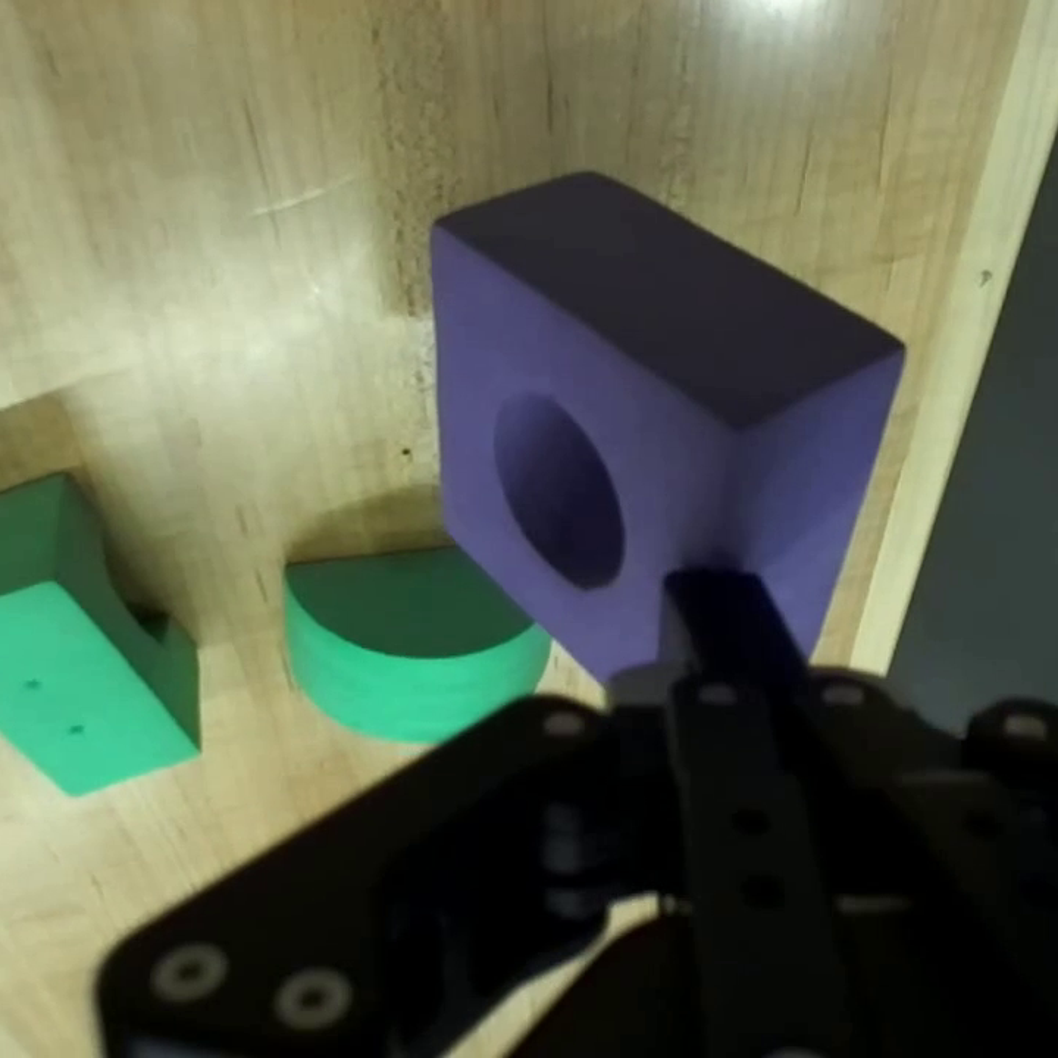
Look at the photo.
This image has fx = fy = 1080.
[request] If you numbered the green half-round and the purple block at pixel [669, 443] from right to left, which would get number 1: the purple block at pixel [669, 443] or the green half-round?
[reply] the purple block
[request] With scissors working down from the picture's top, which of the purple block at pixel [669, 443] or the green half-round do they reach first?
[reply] the purple block
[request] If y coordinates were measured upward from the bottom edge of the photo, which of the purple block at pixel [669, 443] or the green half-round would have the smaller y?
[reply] the green half-round
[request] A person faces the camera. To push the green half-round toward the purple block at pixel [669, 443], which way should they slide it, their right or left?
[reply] left
